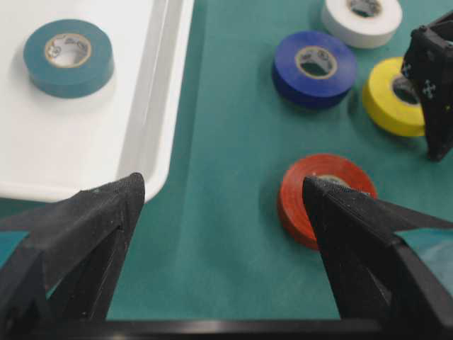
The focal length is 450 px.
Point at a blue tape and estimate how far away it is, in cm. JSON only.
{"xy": [81, 81], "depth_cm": 35.6}
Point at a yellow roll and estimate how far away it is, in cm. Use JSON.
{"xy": [400, 117], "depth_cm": 37.5}
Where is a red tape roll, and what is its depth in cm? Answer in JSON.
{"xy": [333, 168], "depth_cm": 34.5}
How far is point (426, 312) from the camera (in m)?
0.087
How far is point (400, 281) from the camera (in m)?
0.096
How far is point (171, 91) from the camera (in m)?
0.336
